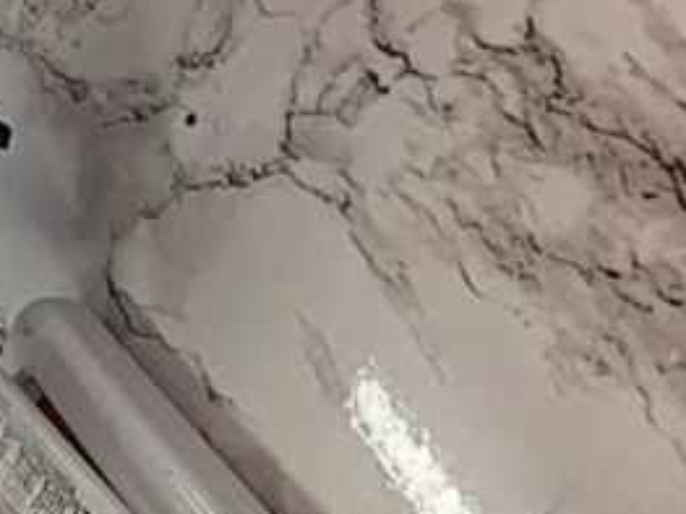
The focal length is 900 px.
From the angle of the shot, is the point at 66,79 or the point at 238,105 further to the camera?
the point at 66,79

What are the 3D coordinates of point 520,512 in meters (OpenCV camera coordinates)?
(0.030, 0.041, 0.141)

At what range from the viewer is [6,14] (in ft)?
0.889

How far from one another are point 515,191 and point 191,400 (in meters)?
0.085

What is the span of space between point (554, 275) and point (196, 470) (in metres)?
0.077

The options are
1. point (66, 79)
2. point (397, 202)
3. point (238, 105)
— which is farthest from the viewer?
point (66, 79)

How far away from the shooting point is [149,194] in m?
0.210

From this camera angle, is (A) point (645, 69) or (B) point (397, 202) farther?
(B) point (397, 202)

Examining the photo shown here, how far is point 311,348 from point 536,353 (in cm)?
4.7

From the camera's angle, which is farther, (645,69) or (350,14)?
(350,14)

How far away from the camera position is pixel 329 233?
174 mm

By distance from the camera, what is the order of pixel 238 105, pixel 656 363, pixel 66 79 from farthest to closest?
pixel 66 79
pixel 238 105
pixel 656 363

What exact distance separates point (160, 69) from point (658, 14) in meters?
0.124

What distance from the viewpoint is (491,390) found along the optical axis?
0.148 m

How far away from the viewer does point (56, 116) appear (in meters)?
0.242

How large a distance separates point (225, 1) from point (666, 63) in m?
0.108

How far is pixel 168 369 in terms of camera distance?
197 millimetres

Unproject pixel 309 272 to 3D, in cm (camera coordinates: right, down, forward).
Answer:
(-0.7, 0.3, 17.6)

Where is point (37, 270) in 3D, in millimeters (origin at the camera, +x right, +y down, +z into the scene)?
(-83, 4, 235)

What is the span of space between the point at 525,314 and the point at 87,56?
0.486ft

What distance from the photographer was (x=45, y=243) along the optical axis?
0.235 metres

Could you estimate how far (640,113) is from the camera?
5.42 inches

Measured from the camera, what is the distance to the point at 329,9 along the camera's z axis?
182mm
